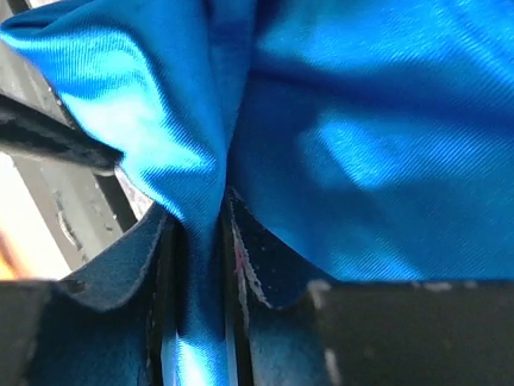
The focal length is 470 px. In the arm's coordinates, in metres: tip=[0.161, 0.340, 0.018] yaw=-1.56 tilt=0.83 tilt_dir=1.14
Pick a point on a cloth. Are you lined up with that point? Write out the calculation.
Cloth: pixel (334, 33)
Where the gripper would land if lowered straight down: (213, 190)
Offset right in the picture ≈ 0.035 m
Offset up in the picture ≈ 0.060 m
Picture right, in the arm's axes = (cos(yaw), sin(yaw)) = (cos(-1.56), sin(-1.56)) = (0.011, -1.000)
Picture up, in the arm's axes = (-sin(yaw), cos(yaw)) = (1.000, 0.011)
Move = offset right × picture right + offset up × picture up = 0.035 × (0.011, -1.000) + 0.060 × (1.000, 0.011) = (0.060, -0.034) m
Goal = tip + move = (0.161, 0.340) + (0.060, -0.034) = (0.221, 0.306) m
Distance to move = √(0.060² + (-0.034)²) = 0.069 m
Lined up (within 0.02 m)? 0.069 ≥ 0.02, so no
